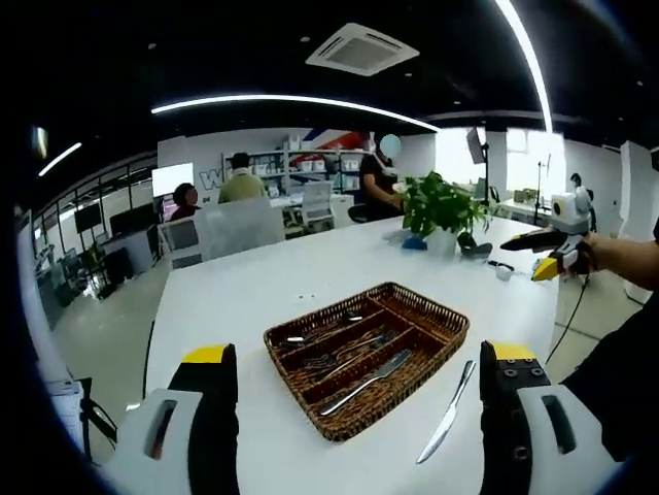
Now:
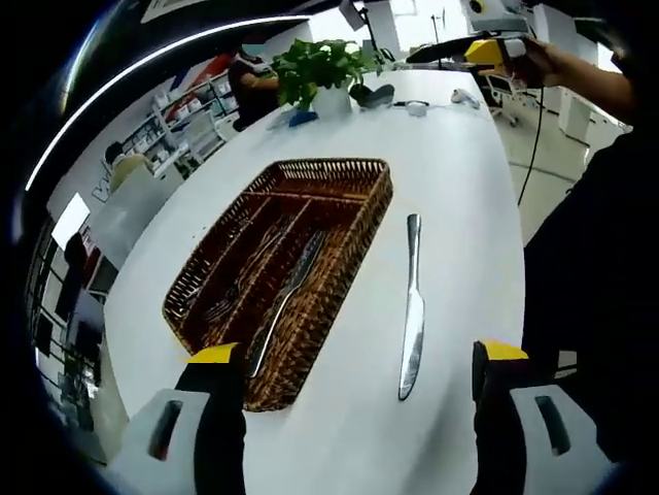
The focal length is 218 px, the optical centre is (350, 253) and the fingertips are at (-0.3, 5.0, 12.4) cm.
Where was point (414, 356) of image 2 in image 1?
[438, 442]
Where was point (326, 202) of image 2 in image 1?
[423, 334]
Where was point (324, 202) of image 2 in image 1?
[421, 333]
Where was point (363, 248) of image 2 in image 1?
[433, 370]
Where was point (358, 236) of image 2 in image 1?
[435, 363]
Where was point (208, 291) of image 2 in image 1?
[313, 348]
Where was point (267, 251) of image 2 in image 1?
[366, 345]
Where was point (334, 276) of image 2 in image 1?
[413, 381]
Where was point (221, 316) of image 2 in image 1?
[313, 367]
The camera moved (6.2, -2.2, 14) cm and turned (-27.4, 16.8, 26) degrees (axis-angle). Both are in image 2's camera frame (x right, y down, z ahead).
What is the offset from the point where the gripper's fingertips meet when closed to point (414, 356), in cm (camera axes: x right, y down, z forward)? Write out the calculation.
Match in image 1: (438, 442)
Lens distortion: too large to triangulate
Depth by eye ~ 18.1 cm
Right of the camera ~ 6.1 cm
Down from the camera ~ 9.6 cm
From the fingertips = (right, down, depth) - fingertips = (6.1, 9.6, 18.1) - (-0.3, 5.0, 12.4) = (6.4, 4.6, 5.7) cm
Between the fingers? no
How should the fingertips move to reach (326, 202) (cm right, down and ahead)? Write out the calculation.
Match in image 1: (423, 334)
Lens distortion: too large to triangulate
Depth by eye ~ 27.9 cm
Right of the camera ~ -3.0 cm
Down from the camera ~ -6.7 cm
From the fingertips = (right, down, depth) - fingertips = (-3.0, -6.7, 27.9) - (-0.3, 5.0, 12.4) = (-2.7, -11.7, 15.5) cm
Between the fingers? no
